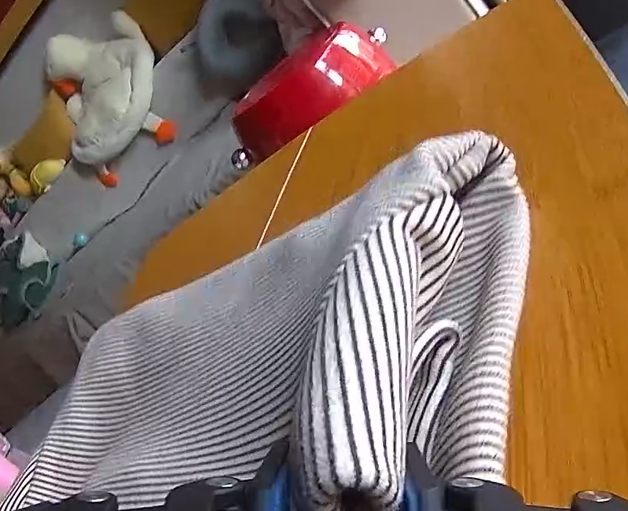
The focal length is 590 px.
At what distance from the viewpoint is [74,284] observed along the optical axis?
5.564 ft

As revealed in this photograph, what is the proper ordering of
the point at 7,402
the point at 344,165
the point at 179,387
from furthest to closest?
the point at 7,402 > the point at 344,165 > the point at 179,387

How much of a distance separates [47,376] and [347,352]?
6.230 feet

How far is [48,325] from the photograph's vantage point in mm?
1649

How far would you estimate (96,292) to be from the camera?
1.520 m

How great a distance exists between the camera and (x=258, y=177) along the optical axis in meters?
0.575

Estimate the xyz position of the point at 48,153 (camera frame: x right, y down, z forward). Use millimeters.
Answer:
(-1049, -422, 2138)

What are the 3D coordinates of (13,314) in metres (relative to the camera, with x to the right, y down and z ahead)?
(-1.151, 0.200, 2.030)

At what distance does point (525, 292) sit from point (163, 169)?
166.1cm

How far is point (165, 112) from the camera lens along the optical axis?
1820 millimetres

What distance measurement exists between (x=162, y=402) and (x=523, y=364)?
0.150 m

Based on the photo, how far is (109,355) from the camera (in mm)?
308

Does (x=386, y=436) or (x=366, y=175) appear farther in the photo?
(x=366, y=175)

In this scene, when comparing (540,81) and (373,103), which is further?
(373,103)

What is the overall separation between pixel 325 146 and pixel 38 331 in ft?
4.972

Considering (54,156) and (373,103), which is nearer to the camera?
(373,103)

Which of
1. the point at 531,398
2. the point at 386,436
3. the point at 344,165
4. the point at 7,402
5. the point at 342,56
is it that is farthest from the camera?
the point at 7,402

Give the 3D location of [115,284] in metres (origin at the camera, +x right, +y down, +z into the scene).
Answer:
(-0.521, 0.069, 1.483)

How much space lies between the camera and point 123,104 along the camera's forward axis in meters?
1.793

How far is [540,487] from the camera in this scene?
0.447 feet

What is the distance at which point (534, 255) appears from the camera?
0.664ft

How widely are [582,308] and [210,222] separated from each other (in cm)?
45.7

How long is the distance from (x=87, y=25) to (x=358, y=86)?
5.154 ft
